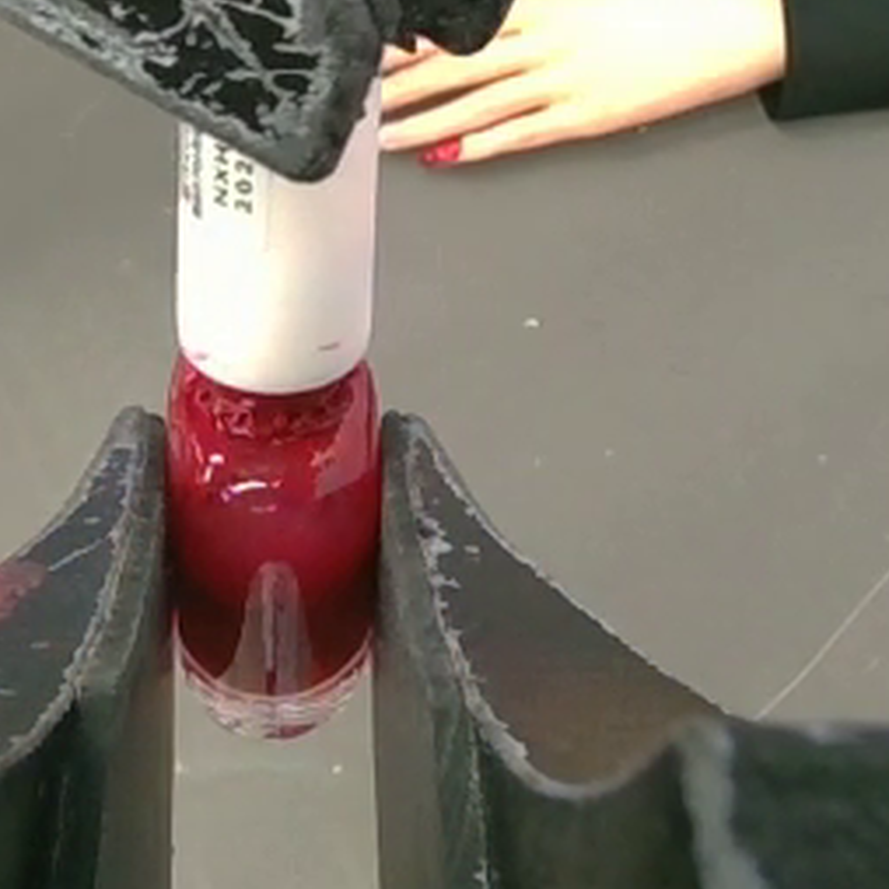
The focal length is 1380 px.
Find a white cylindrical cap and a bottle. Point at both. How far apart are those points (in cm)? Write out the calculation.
White cylindrical cap: at (274, 253), depth ≈ 10.7 cm
Bottle: at (274, 400), depth ≈ 11.5 cm
Difference in the image plane ≈ 1.2 cm
Depth difference = 11.5 - 10.7 = 0.8 cm
Total distance = √(difference in the image plane² + depth difference²) = √(1.2² + 0.8²) = 1.4 cm
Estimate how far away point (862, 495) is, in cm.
51.8
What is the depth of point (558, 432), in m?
0.543
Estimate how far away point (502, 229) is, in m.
0.590
